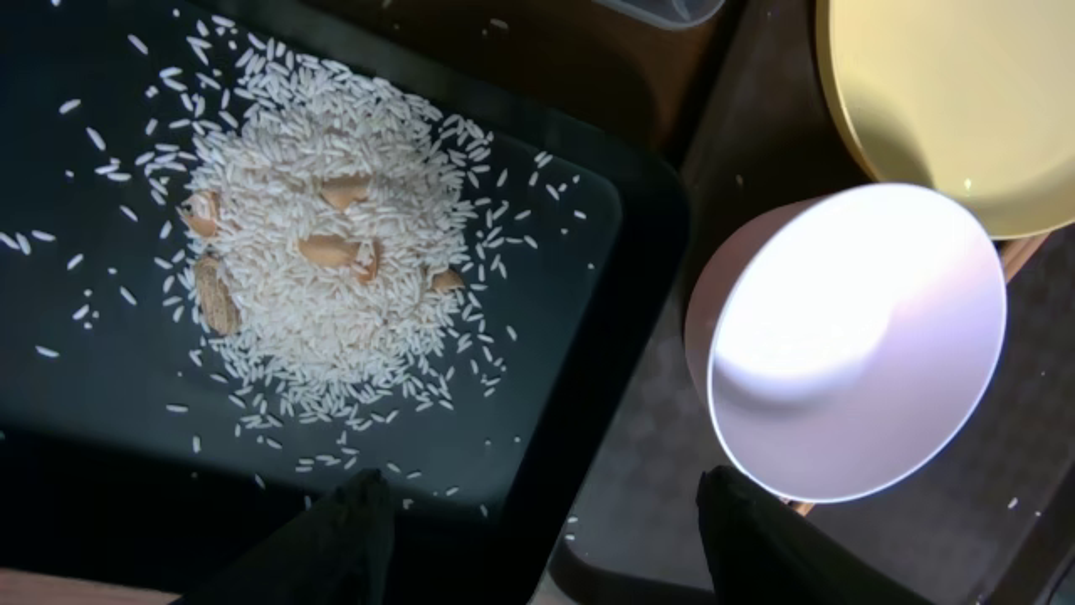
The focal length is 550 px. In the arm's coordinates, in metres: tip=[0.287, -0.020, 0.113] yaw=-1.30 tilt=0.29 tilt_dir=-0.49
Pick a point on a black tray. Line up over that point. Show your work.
Black tray: at (113, 518)
Where the gripper would land: (475, 316)
Gap right in the picture ≈ -0.129 m
Gap up in the picture ≈ -0.063 m
Picture right, in the arm's axes = (cos(yaw), sin(yaw)) = (cos(-1.30), sin(-1.30)) = (0.267, -0.964)
Picture up, in the arm's axes = (-sin(yaw), cos(yaw)) = (0.964, 0.267)
Move = gap right × picture right + gap up × picture up = -0.129 × (0.267, -0.964) + (-0.063) × (0.964, 0.267) = (-0.095, 0.108) m
New position = tip + move = (0.287, -0.020) + (-0.095, 0.108) = (0.192, 0.088) m
Distance to move = √((-0.095)² + 0.108²) = 0.144 m
Lined up to begin with (within 0.02 m)? 0.144 ≥ 0.02, so no
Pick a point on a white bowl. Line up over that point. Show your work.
White bowl: at (849, 286)
Where the gripper would land: (475, 316)
Gap right in the picture ≈ 0.156 m
Gap up in the picture ≈ 0.009 m
Picture right, in the arm's axes = (cos(yaw), sin(yaw)) = (cos(-1.30), sin(-1.30)) = (0.267, -0.964)
Picture up, in the arm's axes = (-sin(yaw), cos(yaw)) = (0.964, 0.267)
Move = gap right × picture right + gap up × picture up = 0.156 × (0.267, -0.964) + 0.009 × (0.964, 0.267) = (0.050, -0.148) m
New position = tip + move = (0.287, -0.020) + (0.050, -0.148) = (0.337, -0.168) m
Distance to move = √(0.050² + (-0.148)²) = 0.156 m
Lined up to begin with (within 0.02 m)? 0.156 ≥ 0.02, so no
